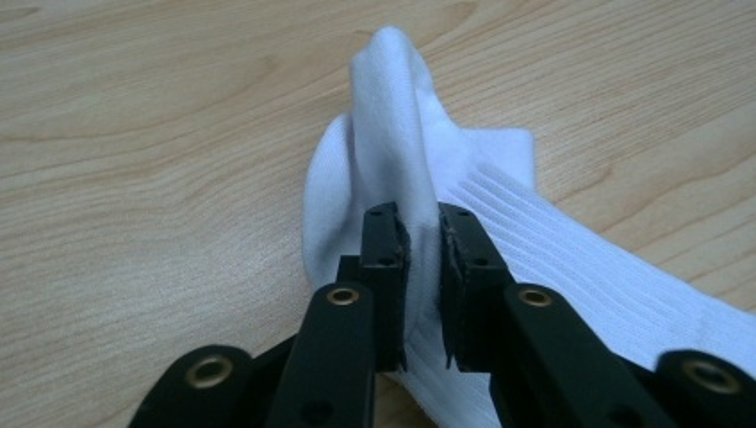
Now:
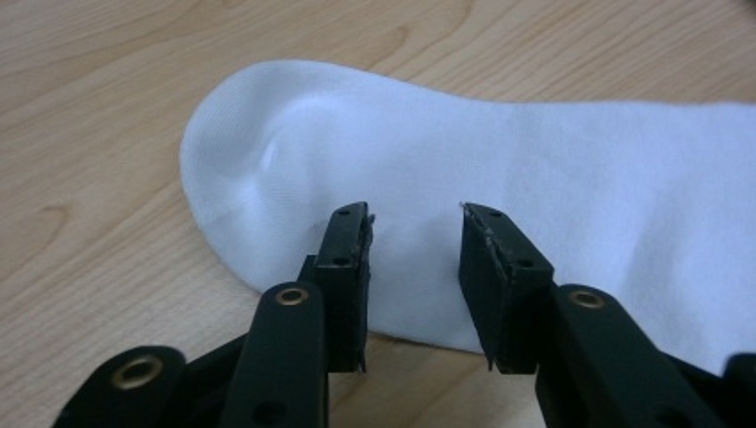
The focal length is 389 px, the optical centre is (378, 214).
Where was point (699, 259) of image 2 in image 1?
out of view
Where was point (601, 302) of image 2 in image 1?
on the gripper
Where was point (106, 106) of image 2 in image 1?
out of view
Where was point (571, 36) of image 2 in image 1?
out of view
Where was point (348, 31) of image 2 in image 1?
out of view
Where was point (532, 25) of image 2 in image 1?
out of view
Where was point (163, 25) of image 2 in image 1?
out of view
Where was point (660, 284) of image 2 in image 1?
out of view
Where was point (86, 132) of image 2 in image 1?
out of view
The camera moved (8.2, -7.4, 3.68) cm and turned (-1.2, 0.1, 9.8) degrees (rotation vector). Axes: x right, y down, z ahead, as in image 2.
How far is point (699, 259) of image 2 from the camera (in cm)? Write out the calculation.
Same point in image 1: out of view, so can't triangulate
Estimated depth ≈ 10.8 cm
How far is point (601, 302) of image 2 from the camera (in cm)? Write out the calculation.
Same point in image 1: it moves with the camera, so can't triangulate
Estimated depth ≈ 6.6 cm
